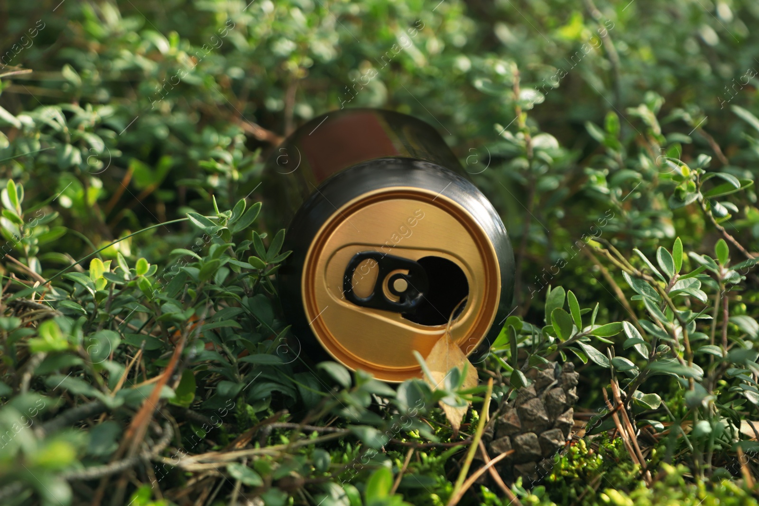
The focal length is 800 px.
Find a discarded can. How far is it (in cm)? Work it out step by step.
Position in the image: (385, 241)
Opposite edges: (317, 118), (465, 353)
Size in pixels = √((465 - 317)² + (353 - 118)²) = 278 px
Real size ≈ 7.6 cm
Distance = focal length × real size / size in pixels = 800 × 7.6 / 278 = 21.9 cm
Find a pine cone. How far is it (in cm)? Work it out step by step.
Position in the image: (533, 422)
Opposite edges: (504, 480), (567, 362)
Size in pixels = √((567 - 504)² + (480 - 362)²) = 134 px
Real size ≈ 3.6 cm
Distance = focal length × real size / size in pixels = 800 × 3.6 / 134 = 21.5 cm
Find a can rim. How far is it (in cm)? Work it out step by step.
Position in the image: (427, 198)
Opposite edges: (303, 304), (495, 251)
Size in pixels = √((495 - 303)² + (304 - 251)²) = 199 px
Real size ≈ 5.4 cm
Distance = focal length × real size / size in pixels = 800 × 5.4 / 199 = 21.7 cm
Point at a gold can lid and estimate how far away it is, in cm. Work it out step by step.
Position in the image: (417, 243)
Opposite edges: (309, 323), (488, 238)
Size in pixels = √((488 - 309)² + (323 - 238)²) = 198 px
Real size ≈ 5.4 cm
Distance = focal length × real size / size in pixels = 800 × 5.4 / 198 = 21.8 cm
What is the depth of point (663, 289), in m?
0.226
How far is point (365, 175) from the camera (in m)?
0.219
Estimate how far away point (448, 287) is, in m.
0.228
